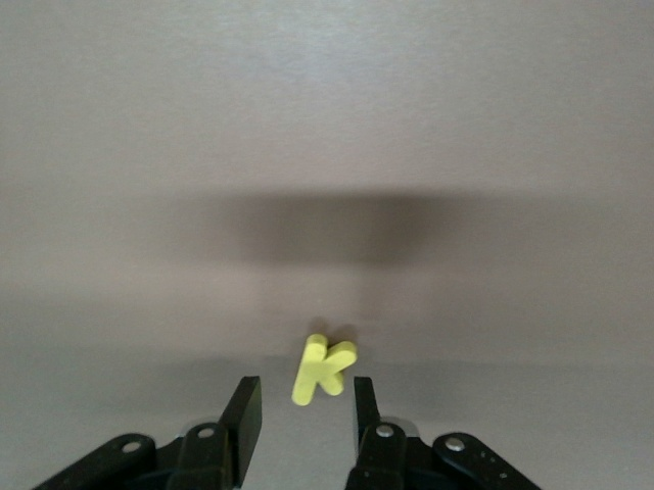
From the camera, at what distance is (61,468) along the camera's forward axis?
204mm

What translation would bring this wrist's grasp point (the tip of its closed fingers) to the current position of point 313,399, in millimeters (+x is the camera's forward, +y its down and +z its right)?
(22, 9, 2)

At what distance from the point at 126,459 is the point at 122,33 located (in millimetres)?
142

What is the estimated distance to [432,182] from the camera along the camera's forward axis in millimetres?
155

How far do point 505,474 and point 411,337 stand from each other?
8.1cm

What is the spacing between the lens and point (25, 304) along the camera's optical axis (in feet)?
0.581

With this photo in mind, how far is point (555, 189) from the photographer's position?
154mm

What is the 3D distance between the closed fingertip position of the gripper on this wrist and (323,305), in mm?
39

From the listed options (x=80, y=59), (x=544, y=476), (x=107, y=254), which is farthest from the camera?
(x=544, y=476)

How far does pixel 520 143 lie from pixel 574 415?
130 millimetres

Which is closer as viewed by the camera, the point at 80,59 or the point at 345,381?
the point at 80,59

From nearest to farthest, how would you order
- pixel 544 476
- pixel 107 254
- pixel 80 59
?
pixel 80 59 < pixel 107 254 < pixel 544 476

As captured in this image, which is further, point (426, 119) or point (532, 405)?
point (532, 405)

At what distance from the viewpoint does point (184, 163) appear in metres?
0.156

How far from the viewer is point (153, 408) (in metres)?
0.191

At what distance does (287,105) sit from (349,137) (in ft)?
0.086

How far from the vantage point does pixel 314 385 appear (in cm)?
17.6

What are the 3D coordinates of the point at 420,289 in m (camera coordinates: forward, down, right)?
(0.168, 0.017, 0.038)

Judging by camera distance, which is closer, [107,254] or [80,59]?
[80,59]

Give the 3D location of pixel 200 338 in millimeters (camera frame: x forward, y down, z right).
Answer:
(179, 40, -59)

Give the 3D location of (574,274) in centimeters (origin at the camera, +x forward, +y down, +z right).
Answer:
(16.3, 1.0, 10.2)

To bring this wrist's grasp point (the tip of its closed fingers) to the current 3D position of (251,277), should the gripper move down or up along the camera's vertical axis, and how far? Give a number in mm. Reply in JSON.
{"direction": "up", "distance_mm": 50}

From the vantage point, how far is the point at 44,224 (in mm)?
166

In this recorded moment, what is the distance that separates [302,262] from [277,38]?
8.6 cm

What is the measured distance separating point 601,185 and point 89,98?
0.200 m

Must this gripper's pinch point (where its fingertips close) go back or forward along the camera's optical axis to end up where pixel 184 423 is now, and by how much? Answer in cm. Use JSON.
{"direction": "forward", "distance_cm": 2.9}

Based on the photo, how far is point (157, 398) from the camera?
18.9 cm
